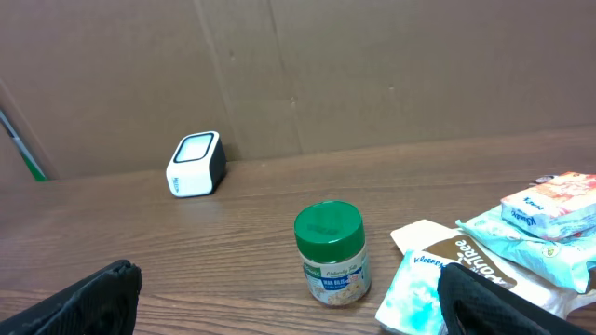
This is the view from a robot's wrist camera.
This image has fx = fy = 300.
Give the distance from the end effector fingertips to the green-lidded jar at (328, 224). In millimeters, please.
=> The green-lidded jar at (328, 224) lies roughly 188 mm from the fingertips.
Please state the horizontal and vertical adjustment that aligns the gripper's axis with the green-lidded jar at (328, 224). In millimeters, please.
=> In the end effector's frame, pointing the fingers straight at the green-lidded jar at (328, 224) calls for a shift of 29 mm to the right and 94 mm down.
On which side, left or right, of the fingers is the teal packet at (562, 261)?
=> In this image, the teal packet at (562, 261) sits on the gripper's right.
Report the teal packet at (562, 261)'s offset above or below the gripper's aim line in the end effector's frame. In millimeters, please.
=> The TCP, moving up or down in the end effector's frame to center on the teal packet at (562, 261), needs to go 81 mm down.
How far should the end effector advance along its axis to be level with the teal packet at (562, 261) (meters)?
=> Depth-wise, along the approach, the teal packet at (562, 261) lies in front of the fingers by 0.098 m.
